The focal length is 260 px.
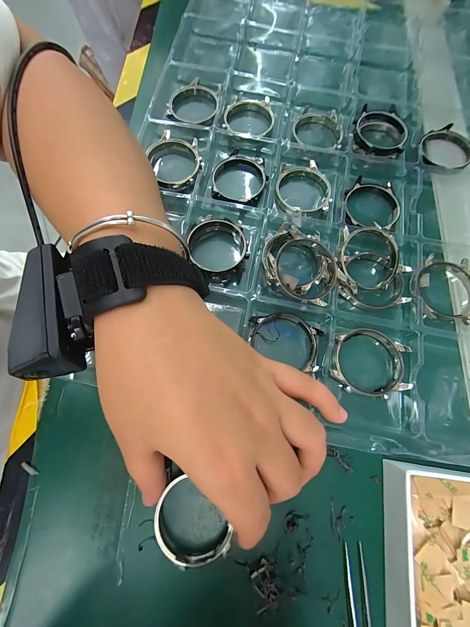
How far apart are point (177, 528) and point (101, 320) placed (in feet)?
0.446

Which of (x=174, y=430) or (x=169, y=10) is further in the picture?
(x=169, y=10)

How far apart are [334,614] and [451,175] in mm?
333

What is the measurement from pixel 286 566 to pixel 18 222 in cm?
141.2

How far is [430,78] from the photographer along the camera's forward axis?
0.857 feet

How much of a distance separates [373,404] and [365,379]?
17mm

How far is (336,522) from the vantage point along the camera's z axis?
0.519ft

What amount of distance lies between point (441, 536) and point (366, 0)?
1.640ft

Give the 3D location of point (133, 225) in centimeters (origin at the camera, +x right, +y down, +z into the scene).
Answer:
(-4.9, -4.2, 12.4)

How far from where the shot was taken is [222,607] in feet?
0.507

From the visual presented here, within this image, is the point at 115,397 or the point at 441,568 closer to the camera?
the point at 115,397

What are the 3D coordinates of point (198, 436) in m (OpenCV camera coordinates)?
(-0.015, 0.051, 0.106)

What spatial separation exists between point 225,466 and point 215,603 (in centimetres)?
12.4

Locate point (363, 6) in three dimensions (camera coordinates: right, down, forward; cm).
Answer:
(14.5, -34.5, 29.1)

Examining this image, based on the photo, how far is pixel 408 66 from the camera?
0.270 m

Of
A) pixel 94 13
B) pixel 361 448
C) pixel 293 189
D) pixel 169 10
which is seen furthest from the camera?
pixel 94 13

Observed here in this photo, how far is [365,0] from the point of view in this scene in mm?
289

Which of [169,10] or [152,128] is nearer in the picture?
[152,128]

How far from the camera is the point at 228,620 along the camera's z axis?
0.493ft

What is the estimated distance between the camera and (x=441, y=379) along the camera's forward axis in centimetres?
18.3

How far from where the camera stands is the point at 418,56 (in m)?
0.263

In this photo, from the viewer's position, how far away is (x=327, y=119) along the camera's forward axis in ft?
0.798

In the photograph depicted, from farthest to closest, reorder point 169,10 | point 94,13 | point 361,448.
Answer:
point 94,13 → point 169,10 → point 361,448
